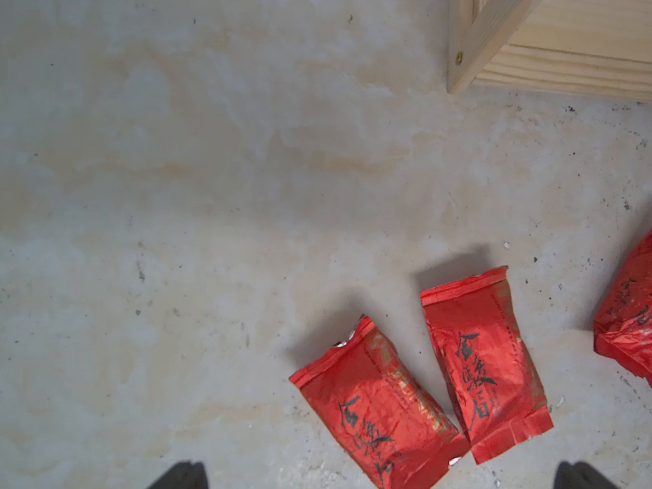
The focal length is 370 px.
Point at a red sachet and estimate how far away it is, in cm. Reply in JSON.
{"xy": [482, 353], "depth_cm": 21.6}
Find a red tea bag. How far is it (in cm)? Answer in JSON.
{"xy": [650, 318], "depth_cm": 22.3}
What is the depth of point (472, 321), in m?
0.22
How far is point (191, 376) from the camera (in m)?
0.21
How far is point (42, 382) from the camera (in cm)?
19.7
